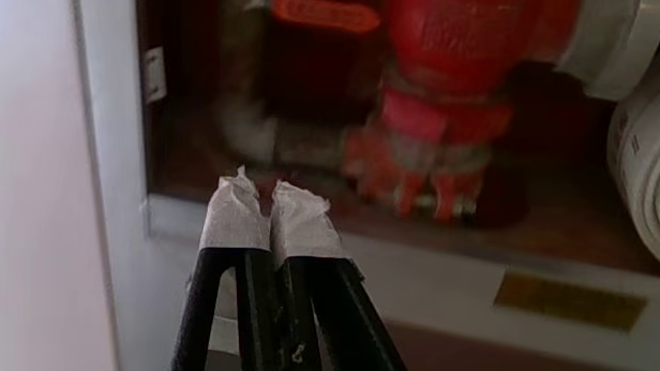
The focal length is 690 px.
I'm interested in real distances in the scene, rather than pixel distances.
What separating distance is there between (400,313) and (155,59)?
26.1 cm

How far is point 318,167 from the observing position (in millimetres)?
576

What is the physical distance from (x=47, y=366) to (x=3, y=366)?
0.311 ft

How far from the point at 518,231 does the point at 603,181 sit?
0.344 feet

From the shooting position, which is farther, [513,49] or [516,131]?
[516,131]

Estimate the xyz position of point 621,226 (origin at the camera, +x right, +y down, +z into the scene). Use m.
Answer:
(0.209, 0.032, 0.554)

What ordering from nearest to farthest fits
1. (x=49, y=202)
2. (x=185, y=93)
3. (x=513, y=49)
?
(x=513, y=49), (x=185, y=93), (x=49, y=202)

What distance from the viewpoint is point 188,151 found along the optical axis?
0.58 metres

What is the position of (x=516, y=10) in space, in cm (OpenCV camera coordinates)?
(10.8, -10.3, 44.9)

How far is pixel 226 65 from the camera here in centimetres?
53.6

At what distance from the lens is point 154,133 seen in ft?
1.69

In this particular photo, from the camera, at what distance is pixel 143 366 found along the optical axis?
652 mm

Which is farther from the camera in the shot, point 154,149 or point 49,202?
point 49,202

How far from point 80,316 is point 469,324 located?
2.104ft

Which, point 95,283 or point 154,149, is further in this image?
point 95,283

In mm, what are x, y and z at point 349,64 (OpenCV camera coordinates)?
(14, -97, 591)

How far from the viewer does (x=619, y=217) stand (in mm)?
564

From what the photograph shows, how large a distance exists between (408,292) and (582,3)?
8.66 inches

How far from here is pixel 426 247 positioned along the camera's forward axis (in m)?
0.51

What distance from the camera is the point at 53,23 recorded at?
703 mm

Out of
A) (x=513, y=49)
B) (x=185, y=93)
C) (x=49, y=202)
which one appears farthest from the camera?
(x=49, y=202)

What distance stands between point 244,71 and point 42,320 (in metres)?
0.65

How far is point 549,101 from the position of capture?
60.0 cm
